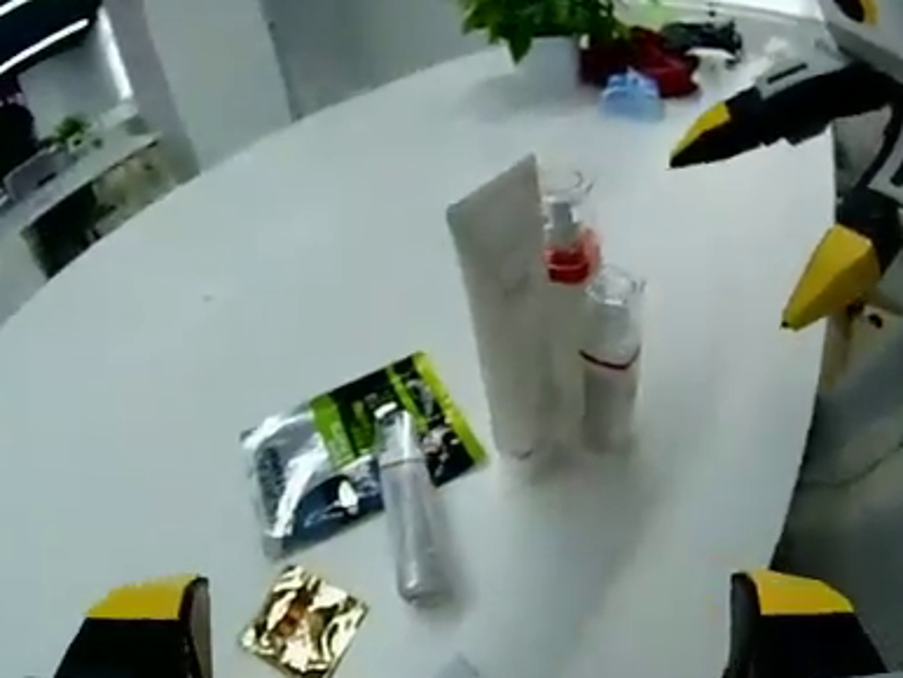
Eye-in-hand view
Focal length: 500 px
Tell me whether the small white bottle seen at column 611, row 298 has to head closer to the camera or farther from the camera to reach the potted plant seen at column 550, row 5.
farther

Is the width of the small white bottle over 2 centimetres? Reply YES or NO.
YES

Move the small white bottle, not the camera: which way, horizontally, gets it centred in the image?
left

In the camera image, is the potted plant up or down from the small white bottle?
up

